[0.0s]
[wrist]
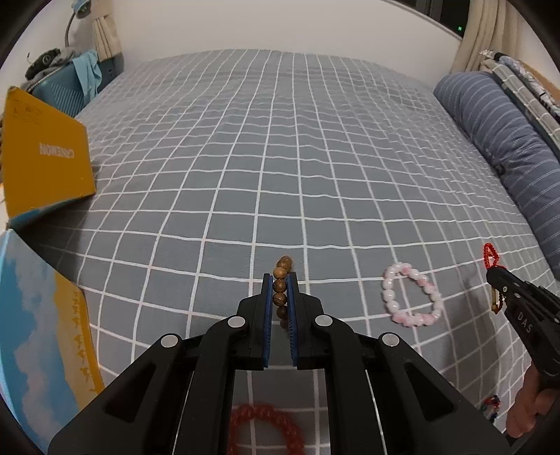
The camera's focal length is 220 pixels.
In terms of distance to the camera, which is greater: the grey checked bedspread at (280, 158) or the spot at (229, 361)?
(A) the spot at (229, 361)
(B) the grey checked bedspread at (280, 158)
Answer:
B
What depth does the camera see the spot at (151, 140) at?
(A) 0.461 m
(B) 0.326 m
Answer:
B
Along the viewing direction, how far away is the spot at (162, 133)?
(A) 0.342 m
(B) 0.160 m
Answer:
A
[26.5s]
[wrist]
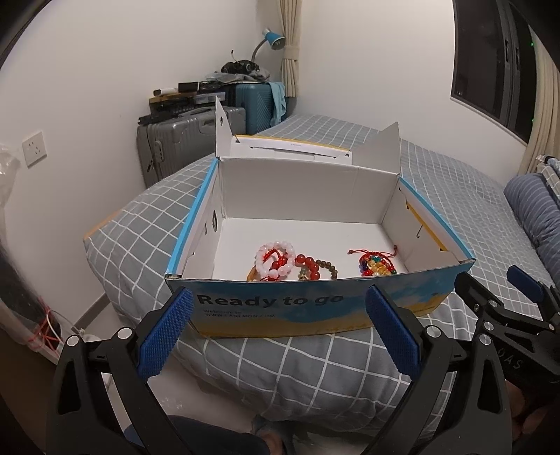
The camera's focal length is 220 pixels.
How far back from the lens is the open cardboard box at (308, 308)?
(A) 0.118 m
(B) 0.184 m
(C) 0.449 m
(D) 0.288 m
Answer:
B
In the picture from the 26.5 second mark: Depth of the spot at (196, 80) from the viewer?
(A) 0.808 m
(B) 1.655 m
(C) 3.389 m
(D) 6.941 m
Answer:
A
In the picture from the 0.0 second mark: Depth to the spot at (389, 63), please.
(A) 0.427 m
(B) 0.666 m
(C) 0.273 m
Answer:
B
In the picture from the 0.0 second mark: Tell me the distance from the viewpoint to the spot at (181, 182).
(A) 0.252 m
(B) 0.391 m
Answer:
A
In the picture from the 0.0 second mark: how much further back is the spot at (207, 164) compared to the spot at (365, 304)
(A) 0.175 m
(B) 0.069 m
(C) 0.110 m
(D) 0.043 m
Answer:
C
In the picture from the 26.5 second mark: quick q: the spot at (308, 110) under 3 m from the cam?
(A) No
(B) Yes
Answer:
B
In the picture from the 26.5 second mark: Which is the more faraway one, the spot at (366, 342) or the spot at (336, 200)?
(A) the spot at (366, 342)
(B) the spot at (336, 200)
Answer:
B
